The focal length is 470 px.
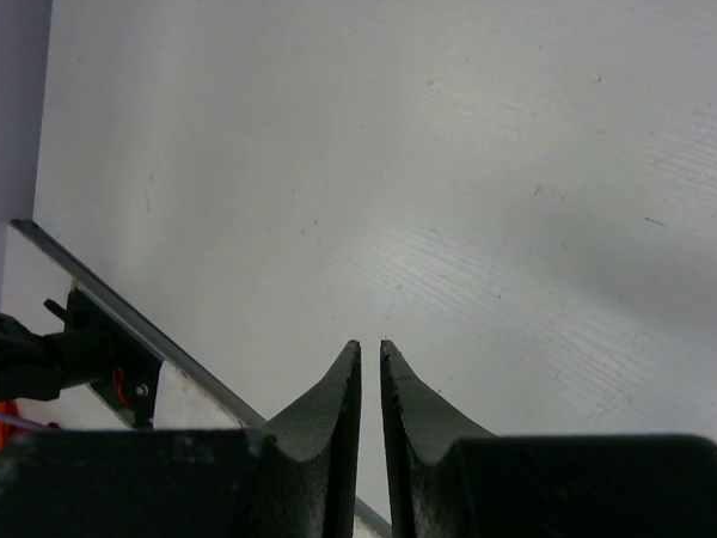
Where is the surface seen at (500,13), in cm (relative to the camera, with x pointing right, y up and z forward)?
(8.4, 15.1, 27.7)

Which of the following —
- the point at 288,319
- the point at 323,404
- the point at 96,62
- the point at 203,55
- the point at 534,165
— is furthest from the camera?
the point at 96,62

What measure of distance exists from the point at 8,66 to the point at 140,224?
1.043 ft

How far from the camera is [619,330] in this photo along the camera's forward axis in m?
0.25

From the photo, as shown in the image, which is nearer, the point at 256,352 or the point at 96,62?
the point at 256,352

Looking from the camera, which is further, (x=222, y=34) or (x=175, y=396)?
(x=175, y=396)

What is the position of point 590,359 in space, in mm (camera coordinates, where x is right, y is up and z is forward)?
(133, -51, 261)

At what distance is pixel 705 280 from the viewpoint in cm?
22.7

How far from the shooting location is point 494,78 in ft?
0.93

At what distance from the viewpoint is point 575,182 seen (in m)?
0.26

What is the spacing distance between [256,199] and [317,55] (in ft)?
0.41

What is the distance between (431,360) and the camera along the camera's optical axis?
0.32m

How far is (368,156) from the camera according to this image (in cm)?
33.8

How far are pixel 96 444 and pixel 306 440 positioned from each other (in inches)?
1.75

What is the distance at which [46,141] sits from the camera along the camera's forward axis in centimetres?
62.9

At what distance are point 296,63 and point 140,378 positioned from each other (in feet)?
1.20

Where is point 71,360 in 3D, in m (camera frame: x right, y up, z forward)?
(-0.305, -0.097, 0.503)

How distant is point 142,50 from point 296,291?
30.9 centimetres

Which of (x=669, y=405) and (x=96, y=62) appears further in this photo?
(x=96, y=62)

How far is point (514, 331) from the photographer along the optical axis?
0.29m

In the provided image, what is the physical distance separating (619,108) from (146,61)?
44.6 cm

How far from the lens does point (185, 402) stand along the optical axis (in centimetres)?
47.3

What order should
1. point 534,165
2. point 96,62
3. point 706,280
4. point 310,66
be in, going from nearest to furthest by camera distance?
point 706,280, point 534,165, point 310,66, point 96,62
